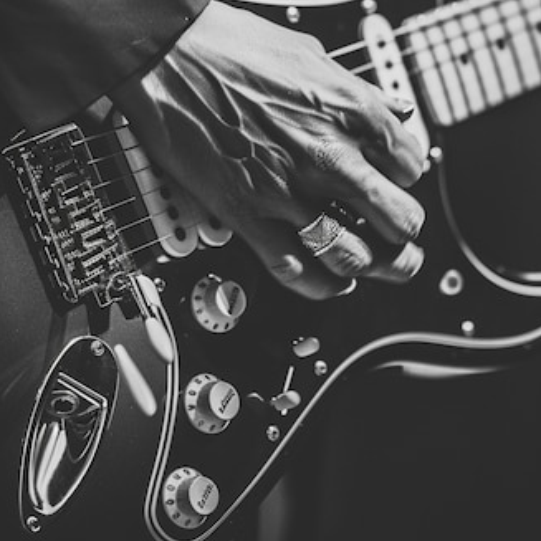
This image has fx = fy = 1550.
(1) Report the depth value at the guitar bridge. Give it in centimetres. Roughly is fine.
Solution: About 63 centimeters
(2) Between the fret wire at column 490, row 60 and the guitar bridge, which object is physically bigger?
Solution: The guitar bridge
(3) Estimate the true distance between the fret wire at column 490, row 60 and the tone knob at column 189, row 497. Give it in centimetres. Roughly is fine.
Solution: About 26 centimeters
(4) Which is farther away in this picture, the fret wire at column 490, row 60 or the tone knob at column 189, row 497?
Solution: The fret wire
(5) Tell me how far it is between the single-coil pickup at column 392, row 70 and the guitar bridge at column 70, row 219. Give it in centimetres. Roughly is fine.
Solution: About 18 centimeters
